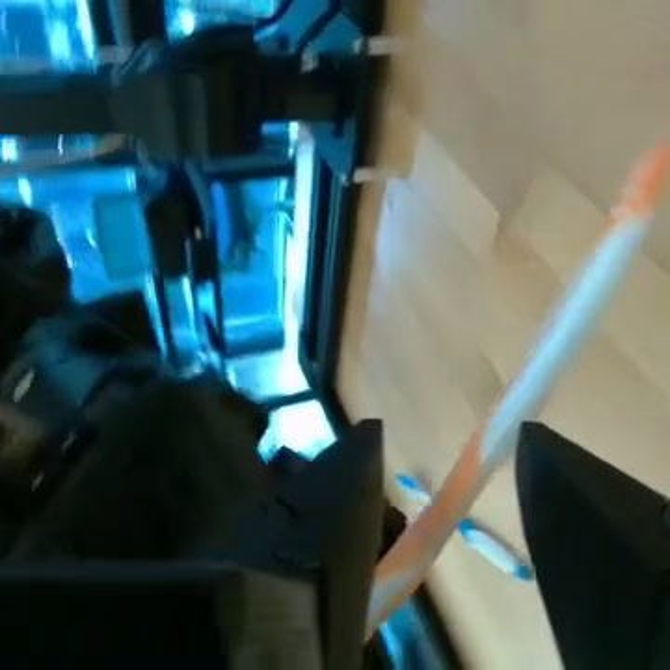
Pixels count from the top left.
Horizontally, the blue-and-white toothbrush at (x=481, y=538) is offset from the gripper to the right.
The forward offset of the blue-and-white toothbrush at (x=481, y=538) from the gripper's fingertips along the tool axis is 0.278 m.
